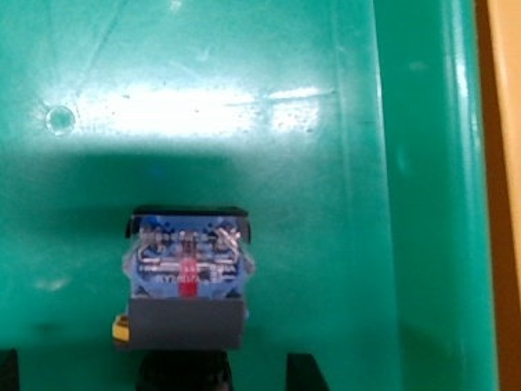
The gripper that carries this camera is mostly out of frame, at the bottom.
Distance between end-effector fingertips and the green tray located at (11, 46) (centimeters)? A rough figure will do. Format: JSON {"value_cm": 11}
